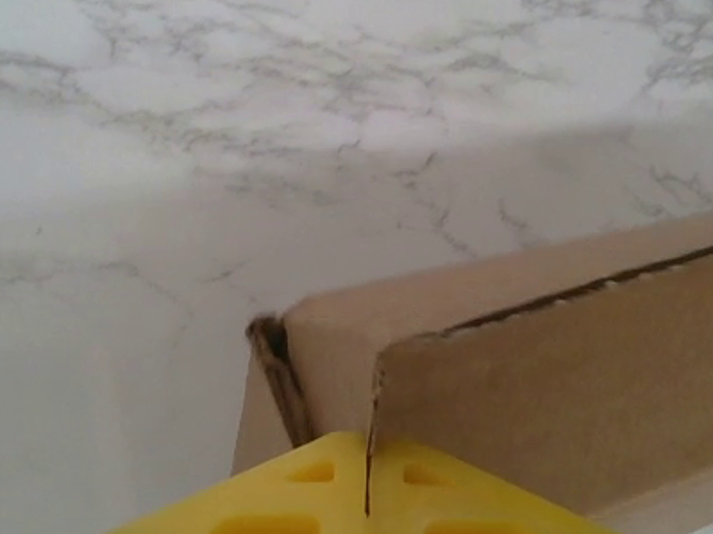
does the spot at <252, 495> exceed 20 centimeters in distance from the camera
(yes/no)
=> No.
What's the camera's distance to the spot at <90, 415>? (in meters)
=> 0.259 meters.
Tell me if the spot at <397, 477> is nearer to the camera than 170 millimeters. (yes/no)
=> Yes.
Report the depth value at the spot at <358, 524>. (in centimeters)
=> 6.9 centimeters.
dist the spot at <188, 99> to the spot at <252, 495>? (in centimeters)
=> 29.2 centimeters.
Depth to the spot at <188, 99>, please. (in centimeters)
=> 33.8 centimeters.
